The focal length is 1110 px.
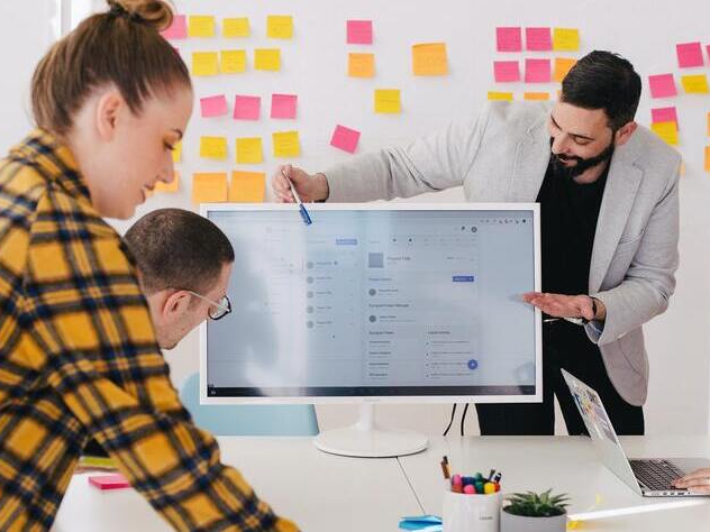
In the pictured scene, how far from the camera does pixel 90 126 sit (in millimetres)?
1081

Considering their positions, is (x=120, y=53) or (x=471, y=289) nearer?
(x=120, y=53)

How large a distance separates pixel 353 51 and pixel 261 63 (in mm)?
274

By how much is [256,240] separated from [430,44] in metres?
1.44

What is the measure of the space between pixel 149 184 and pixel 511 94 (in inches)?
90.7

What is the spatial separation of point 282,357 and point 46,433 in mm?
1007

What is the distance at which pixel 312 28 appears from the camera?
3.30m

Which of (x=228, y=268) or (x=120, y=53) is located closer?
(x=120, y=53)

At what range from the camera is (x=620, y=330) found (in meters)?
2.22

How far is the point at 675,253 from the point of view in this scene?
2.39m

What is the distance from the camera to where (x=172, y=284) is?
1.70 m

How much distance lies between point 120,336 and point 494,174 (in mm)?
1522

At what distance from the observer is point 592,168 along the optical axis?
236cm

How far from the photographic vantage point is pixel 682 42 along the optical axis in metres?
3.31

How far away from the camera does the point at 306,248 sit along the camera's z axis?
206cm

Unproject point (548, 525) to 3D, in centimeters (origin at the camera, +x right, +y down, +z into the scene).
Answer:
(25, 34, 143)

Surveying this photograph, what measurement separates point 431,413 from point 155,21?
2.37 meters

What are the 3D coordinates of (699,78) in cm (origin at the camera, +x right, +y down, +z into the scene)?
(103, -57, 330)

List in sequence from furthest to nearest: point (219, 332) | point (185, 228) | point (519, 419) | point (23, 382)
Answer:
1. point (519, 419)
2. point (219, 332)
3. point (185, 228)
4. point (23, 382)

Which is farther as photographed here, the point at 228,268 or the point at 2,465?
the point at 228,268

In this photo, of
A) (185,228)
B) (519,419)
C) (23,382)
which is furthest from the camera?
(519,419)

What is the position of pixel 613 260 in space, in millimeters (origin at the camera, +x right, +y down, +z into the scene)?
(554, -11, 2356)

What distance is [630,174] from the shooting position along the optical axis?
2.34 m
